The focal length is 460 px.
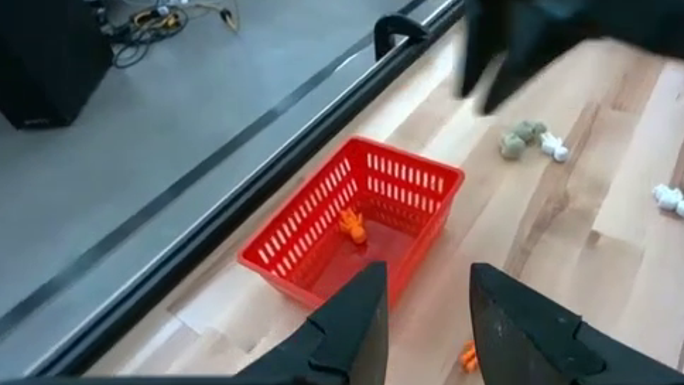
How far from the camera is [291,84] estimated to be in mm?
2144

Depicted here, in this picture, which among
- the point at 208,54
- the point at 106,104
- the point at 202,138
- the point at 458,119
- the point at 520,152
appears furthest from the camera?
the point at 208,54

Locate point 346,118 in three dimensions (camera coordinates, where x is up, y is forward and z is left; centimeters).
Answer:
(8.1, 50.5, -0.7)

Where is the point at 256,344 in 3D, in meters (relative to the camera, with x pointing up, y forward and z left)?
(-0.113, 0.346, 0.063)

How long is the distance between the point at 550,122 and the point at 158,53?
249.7 cm

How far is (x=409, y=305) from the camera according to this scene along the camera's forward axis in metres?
0.345

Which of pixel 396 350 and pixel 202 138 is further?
pixel 202 138

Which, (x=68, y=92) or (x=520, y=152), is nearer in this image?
(x=520, y=152)

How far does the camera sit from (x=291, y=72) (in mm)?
2212

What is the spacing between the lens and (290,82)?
2.155 meters

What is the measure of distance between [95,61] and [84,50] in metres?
0.080

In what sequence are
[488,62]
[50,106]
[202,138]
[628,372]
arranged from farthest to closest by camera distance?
1. [50,106]
2. [202,138]
3. [488,62]
4. [628,372]

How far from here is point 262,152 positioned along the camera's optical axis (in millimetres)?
1841

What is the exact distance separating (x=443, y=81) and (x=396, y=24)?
4.29 inches

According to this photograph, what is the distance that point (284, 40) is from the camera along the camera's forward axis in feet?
8.021

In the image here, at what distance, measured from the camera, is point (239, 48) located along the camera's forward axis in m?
2.453

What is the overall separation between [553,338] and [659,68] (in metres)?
0.567

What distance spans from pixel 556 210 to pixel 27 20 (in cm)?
231.5

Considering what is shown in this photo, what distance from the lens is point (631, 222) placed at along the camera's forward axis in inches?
14.16

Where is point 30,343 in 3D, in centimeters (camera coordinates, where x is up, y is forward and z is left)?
(-44.2, 141.9, 90.7)

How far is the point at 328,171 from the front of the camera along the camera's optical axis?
1.278ft

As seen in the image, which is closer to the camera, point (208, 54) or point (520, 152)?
point (520, 152)

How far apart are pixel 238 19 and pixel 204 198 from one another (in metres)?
1.408
